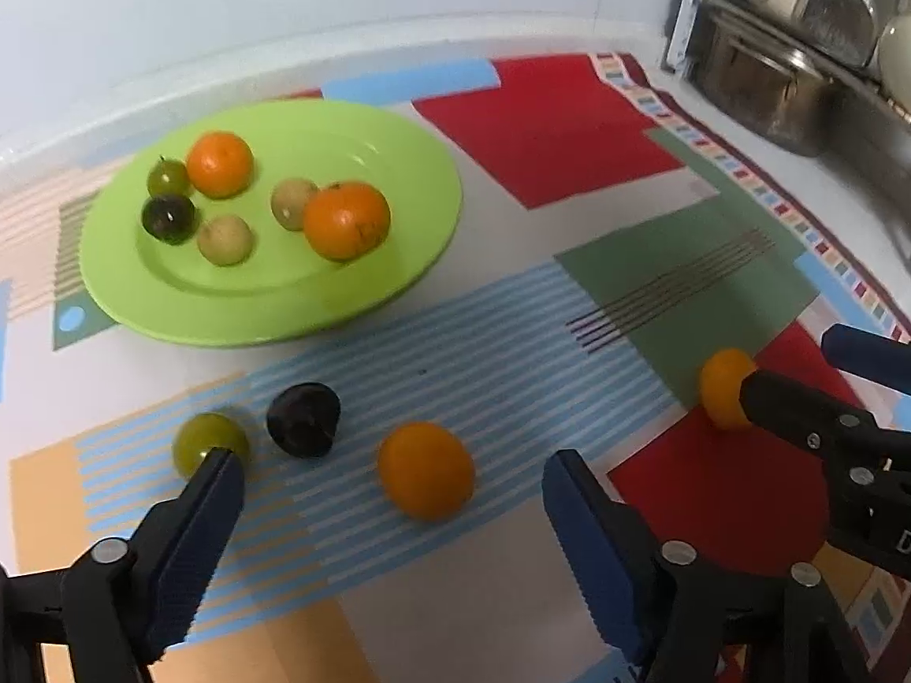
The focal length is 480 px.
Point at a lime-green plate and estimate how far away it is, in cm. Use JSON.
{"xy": [398, 283], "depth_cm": 20.9}
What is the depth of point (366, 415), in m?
0.190
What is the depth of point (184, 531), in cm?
7.9
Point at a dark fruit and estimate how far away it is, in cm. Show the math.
Position in the image: (303, 417)
Opposite edges: (292, 457), (312, 382)
Size in the image = √((312 − 292)² + (457 − 382)²) = 78 px
Real size ≈ 2.8 cm
Depth = focal length × real size / size in the image = 480 × 2.8 / 78 = 17.2 cm
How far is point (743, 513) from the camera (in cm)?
15.6
